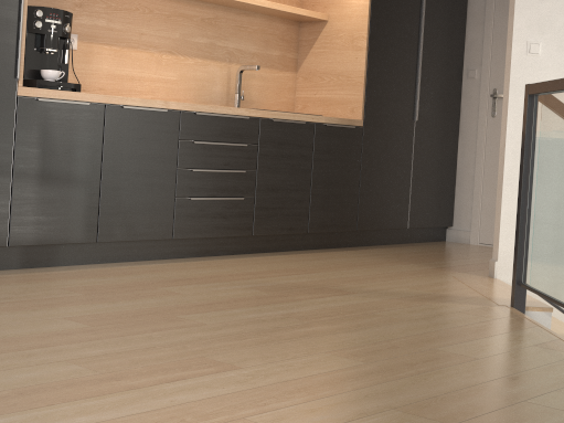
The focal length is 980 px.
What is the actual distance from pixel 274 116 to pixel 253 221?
633 millimetres

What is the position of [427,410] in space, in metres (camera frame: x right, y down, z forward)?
(0.38, 0.52, 2.58)

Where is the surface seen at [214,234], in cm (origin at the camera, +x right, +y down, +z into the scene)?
(-38, 13, 551)

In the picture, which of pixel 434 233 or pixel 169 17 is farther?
pixel 434 233

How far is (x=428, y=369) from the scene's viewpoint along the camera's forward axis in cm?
306

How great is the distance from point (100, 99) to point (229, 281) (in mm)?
1100

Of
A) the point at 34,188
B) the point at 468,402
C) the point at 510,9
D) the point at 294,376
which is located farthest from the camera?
the point at 510,9

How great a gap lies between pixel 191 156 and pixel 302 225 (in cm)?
105

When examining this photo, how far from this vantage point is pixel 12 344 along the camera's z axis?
307 centimetres

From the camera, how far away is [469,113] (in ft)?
23.9

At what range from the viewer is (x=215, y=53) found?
619 cm

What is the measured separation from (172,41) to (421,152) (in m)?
2.06

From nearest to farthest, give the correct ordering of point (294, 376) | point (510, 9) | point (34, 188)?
point (294, 376)
point (34, 188)
point (510, 9)

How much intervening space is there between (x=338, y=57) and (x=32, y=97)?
2550 millimetres

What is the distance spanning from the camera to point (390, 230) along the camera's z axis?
6855 mm

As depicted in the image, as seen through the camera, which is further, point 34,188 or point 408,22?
point 408,22

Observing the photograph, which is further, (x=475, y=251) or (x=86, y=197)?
(x=475, y=251)

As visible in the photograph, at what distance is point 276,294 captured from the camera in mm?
4356

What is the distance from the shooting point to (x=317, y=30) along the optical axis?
262 inches

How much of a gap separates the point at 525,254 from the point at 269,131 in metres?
1.97

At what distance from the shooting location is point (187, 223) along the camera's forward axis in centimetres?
534

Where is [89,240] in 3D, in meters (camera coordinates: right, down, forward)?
(-0.95, 0.14, 4.87)

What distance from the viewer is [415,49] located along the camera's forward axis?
6803 mm
